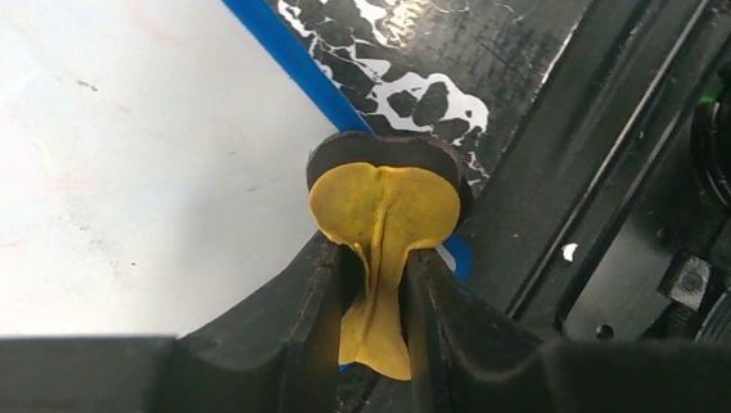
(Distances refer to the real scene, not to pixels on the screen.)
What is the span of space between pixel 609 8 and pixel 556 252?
0.09 m

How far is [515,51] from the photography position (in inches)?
7.77

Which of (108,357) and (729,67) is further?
(729,67)

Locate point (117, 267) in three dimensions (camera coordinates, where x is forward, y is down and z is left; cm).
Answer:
(22.8, 2.4, 10.0)

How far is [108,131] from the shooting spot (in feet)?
0.73

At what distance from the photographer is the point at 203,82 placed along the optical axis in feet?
0.71

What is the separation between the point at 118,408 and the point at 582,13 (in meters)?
0.20

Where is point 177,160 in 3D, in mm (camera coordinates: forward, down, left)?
(220, -18, 74)

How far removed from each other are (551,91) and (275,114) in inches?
4.08

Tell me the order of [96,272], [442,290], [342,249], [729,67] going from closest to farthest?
[442,290], [342,249], [729,67], [96,272]

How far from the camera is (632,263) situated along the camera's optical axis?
19.5 cm

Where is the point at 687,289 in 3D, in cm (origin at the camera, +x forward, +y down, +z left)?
(19.2, 2.9, -11.3)

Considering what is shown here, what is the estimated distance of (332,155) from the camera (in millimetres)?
124

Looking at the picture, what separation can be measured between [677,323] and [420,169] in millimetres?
131

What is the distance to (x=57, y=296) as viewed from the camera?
23.3 centimetres

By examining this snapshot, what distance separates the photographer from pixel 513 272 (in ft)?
0.69

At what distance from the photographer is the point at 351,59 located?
8.12 inches

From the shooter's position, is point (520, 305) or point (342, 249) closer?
point (342, 249)

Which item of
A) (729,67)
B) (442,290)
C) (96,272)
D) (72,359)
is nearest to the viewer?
(72,359)

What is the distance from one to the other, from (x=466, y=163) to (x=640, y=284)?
75 mm

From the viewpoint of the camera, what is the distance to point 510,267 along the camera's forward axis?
0.690 feet

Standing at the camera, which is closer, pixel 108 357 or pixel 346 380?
pixel 108 357

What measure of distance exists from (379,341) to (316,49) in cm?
11.8
